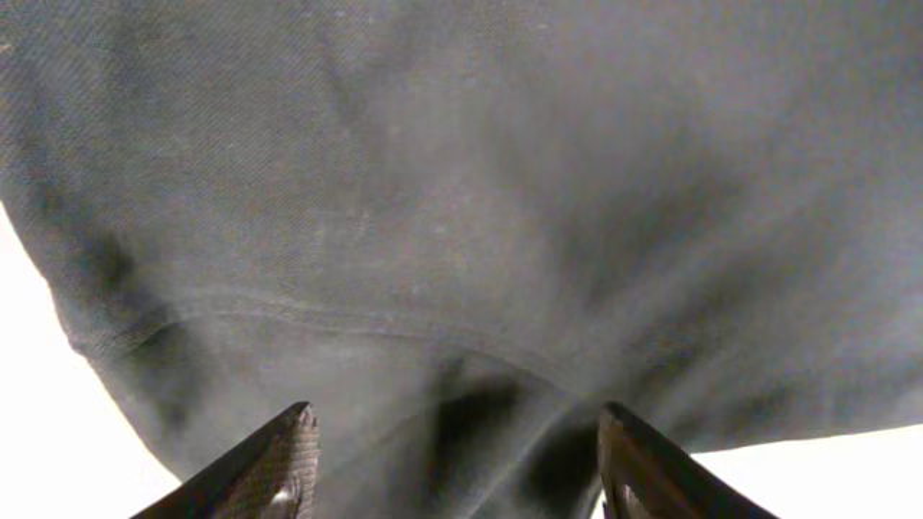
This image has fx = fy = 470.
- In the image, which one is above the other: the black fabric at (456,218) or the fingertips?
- The black fabric at (456,218).
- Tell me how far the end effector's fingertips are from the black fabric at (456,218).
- Roughly 6.9 centimeters.
